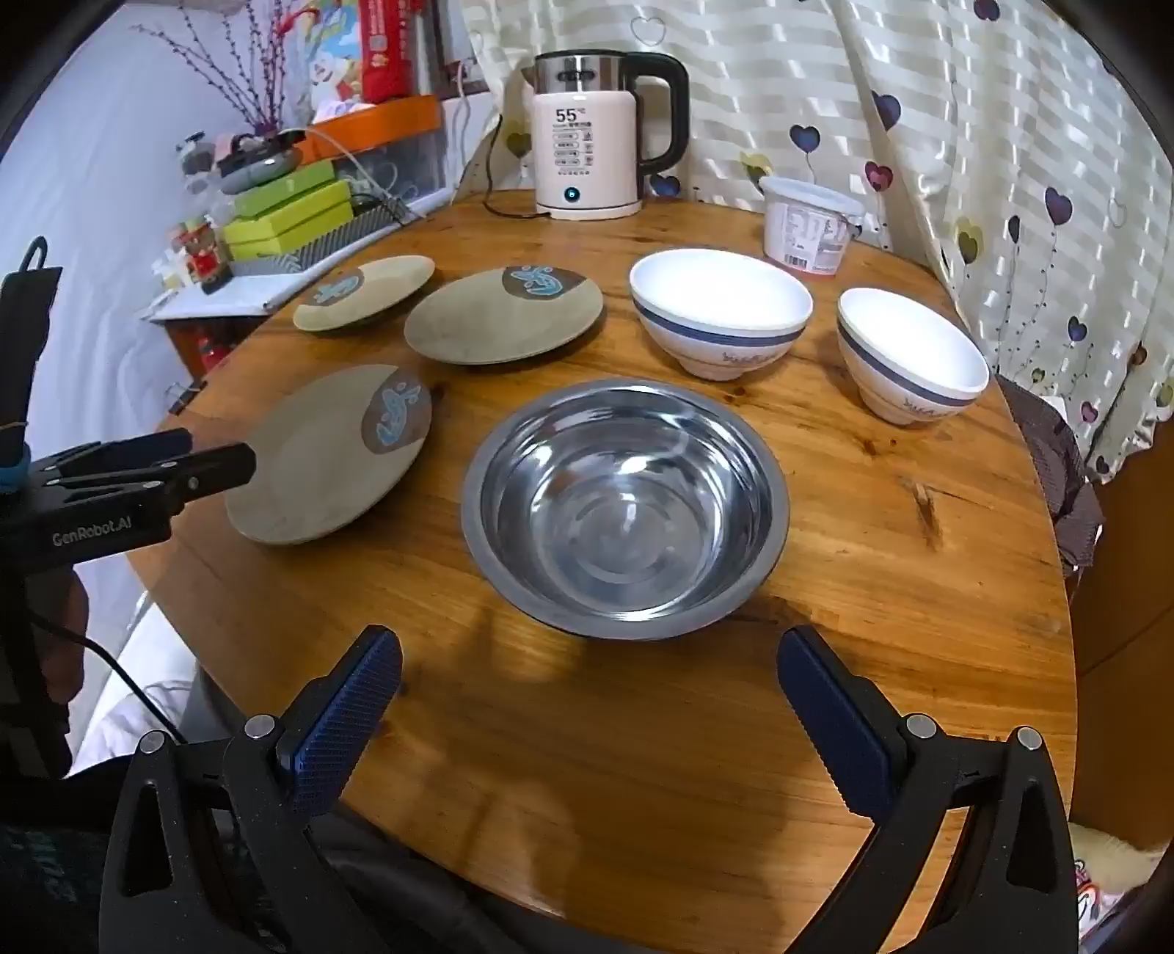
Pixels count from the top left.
Do you know how wide the steel bowl is, in centimetres? Format: JSON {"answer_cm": 12.6}
